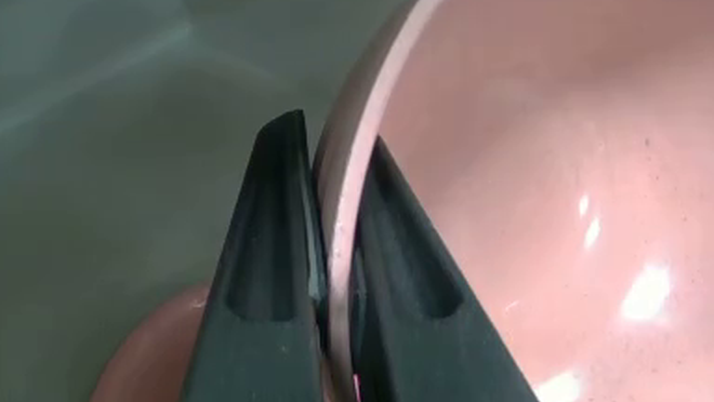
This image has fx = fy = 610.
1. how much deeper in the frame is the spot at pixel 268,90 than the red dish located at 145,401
0.238 metres
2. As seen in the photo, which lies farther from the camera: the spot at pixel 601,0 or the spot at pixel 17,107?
the spot at pixel 17,107
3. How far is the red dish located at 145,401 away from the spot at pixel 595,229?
0.227 metres
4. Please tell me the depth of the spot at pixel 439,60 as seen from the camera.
0.129 metres
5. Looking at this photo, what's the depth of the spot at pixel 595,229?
0.168 metres
